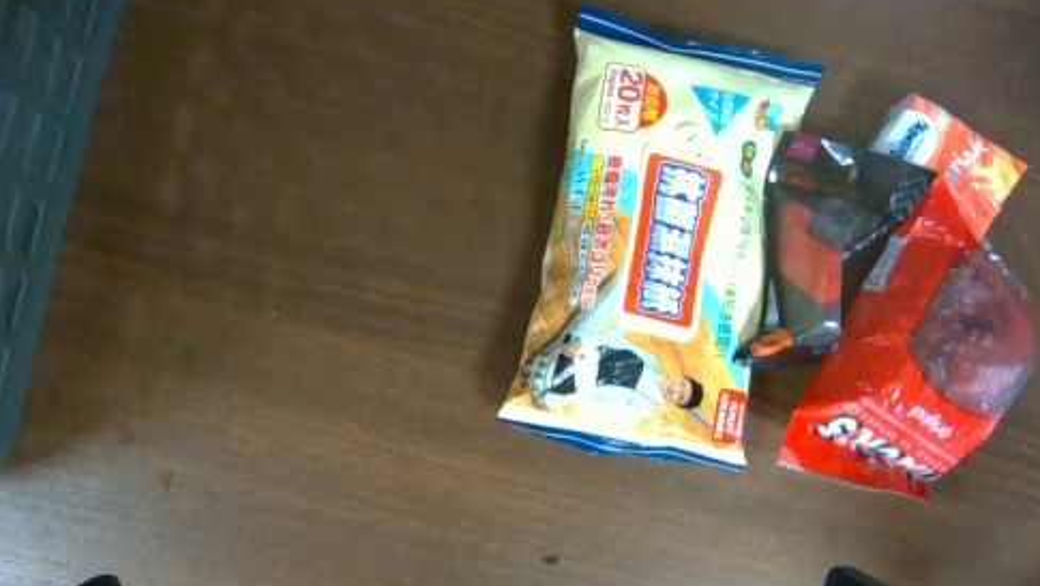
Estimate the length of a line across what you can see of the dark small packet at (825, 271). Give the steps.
Actual size: about 12.1 cm
Edges: (801, 361), (859, 148)
Size in the image = sqrt((859 - 801)^2 + (361 - 148)^2) = 221 px
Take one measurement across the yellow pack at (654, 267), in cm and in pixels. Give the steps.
Actual size: about 22.5 cm
Edges: (617, 454), (700, 43)
Size in the image = sqrt((700 - 617)^2 + (454 - 43)^2) = 419 px
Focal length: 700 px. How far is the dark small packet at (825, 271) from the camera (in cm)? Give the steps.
Depth = focal length * actual size / size in the image = 700 * 12.1 / 221 = 38.3 cm
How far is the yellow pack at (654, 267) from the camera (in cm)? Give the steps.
Depth = focal length * actual size / size in the image = 700 * 22.5 / 419 = 37.6 cm
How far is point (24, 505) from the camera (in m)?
0.38
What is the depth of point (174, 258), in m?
0.38
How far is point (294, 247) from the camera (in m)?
0.39
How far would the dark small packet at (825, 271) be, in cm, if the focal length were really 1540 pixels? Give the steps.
Depth = focal length * actual size / size in the image = 1540 * 12.1 / 221 = 84.3 cm
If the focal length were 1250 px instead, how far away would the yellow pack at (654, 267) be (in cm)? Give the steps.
Depth = focal length * actual size / size in the image = 1250 * 22.5 / 419 = 67.1 cm
